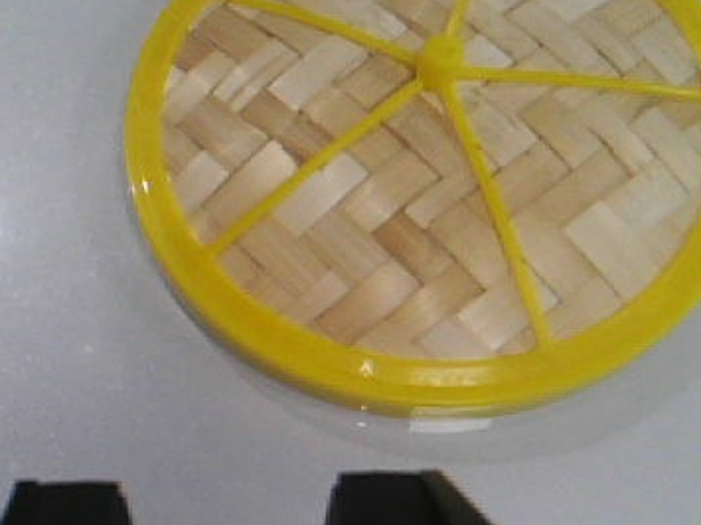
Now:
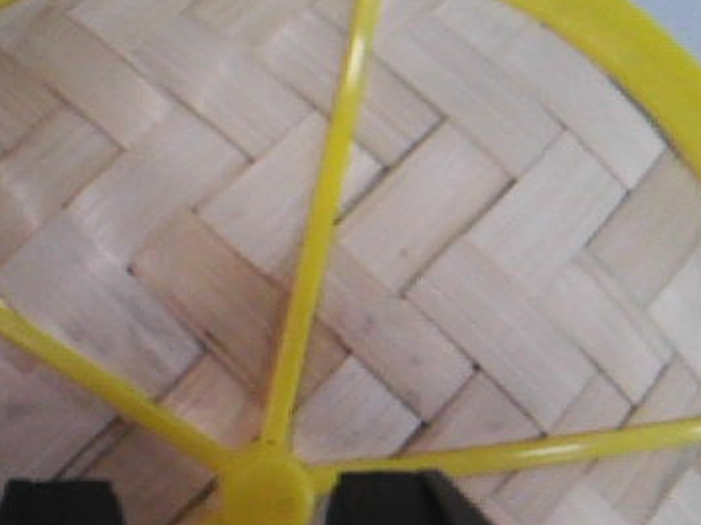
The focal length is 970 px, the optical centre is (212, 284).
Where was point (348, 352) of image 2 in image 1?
[478, 32]
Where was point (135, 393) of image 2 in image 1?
[377, 42]
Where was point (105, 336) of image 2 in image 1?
[363, 24]
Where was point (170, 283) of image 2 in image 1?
[394, 7]
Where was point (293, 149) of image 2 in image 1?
out of view
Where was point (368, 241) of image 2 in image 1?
out of view
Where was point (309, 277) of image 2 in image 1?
[459, 5]
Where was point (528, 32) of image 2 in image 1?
out of view
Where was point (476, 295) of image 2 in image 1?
[540, 20]
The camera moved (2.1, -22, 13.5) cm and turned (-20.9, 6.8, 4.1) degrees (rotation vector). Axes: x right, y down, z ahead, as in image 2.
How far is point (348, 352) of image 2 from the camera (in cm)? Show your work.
In image 1: (478, 32)
Lens distortion: small
With the camera's turn undone = (478, 32) rotated by (20.9, -6.8, -4.1) degrees = (359, -412)
Shift in y = -412 - 352 = -764 px
Pixels from centre = -412 - 284 = -696 px
Depth = (focal length * move down - pixels from centre * move ahead) / shift = (970 * (-22) - (-696) * 13.5) / (-764) = (-21340 - (-9396)) / (-764) = -11944 / (-764) = 15.6 cm
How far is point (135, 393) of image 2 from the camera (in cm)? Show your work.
In image 1: (377, 42)
Lens distortion: small
With the camera's turn undone = (377, 42) rotated by (20.9, -6.8, -4.1) degrees = (244, -396)
Shift in y = -396 - 393 = -789 px
Pixels from centre = -396 - 284 = -680 px
Depth = (focal length * move down - pixels from centre * move ahead) / shift = (970 * (-22) - (-680) * 13.5) / (-789) = (-21340 - (-9180)) / (-789) = -12160 / (-789) = 15.4 cm
